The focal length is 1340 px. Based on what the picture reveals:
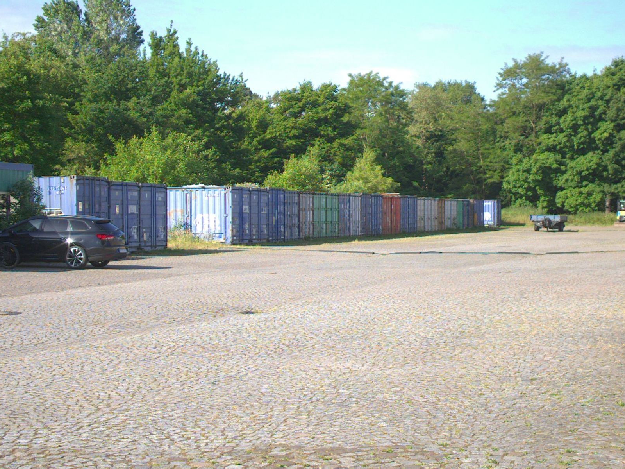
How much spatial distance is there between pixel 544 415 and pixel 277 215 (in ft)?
175

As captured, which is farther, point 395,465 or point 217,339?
point 217,339

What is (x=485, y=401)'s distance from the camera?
10433 mm

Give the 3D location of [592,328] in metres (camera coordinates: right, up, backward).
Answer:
(3.40, -1.12, -16.27)

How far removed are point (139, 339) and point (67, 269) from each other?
751 inches

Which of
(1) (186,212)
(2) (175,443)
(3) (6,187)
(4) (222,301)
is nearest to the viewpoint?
(2) (175,443)

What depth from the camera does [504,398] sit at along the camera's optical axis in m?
10.6

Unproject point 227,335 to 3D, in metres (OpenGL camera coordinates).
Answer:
(-1.07, -1.25, -16.76)

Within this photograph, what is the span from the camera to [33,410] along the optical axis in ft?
34.0

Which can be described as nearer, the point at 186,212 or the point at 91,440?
the point at 91,440

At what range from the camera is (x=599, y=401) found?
1031 centimetres

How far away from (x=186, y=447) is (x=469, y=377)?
382 centimetres

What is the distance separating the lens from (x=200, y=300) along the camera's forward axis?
23294mm

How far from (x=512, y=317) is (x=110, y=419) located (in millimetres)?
9547

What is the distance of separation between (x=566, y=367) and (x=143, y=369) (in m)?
4.01

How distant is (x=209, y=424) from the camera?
9521 mm

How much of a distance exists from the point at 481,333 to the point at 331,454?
7.74 m

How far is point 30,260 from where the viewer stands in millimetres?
35515

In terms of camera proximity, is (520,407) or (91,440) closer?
(91,440)

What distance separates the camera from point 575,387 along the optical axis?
1101cm

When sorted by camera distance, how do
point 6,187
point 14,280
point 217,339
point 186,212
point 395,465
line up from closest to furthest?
point 395,465
point 217,339
point 14,280
point 6,187
point 186,212

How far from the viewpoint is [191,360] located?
45.1ft

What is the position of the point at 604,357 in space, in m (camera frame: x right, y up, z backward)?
(2.80, -1.17, -12.88)
